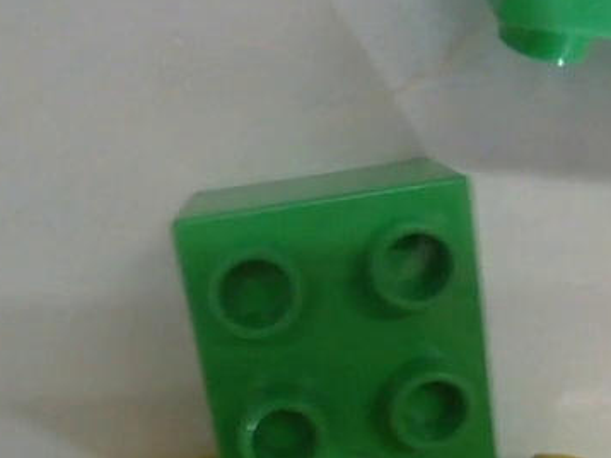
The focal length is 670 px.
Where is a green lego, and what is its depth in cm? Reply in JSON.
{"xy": [333, 291], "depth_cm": 7.0}
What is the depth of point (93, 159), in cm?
8.2
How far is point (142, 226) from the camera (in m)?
0.085
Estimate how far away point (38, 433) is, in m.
0.089
